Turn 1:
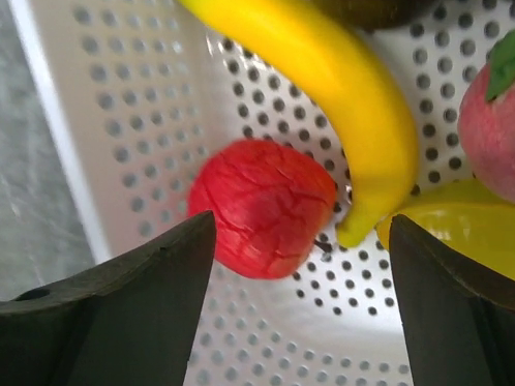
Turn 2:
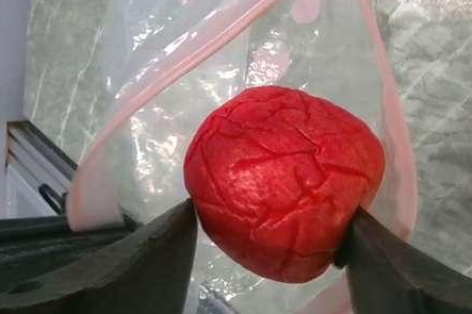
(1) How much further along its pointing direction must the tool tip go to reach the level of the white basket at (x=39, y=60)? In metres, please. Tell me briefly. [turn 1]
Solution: Around 0.045 m forward.
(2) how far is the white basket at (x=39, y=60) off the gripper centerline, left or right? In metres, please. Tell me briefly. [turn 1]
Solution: Probably 0.096 m left.
